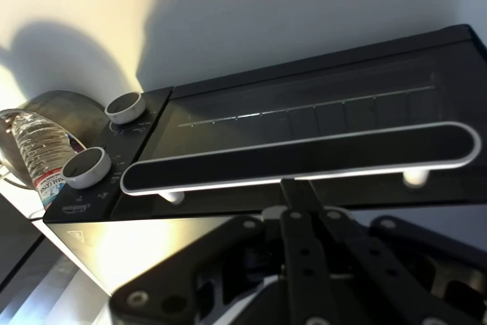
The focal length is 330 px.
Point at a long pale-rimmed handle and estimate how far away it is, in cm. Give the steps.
Pixel: (303, 156)
Edge pixels: (121, 189), (481, 148)
Apparent size = sqrt((481 - 121)^2 + (189 - 148)^2) = 362 px
Real size ≈ 20.3 cm
Depth = focal length * real size / apparent size = 330 * 20.3 / 362 = 18.5 cm
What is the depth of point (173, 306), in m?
0.087
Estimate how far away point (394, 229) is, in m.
0.117
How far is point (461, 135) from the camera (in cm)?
15.8
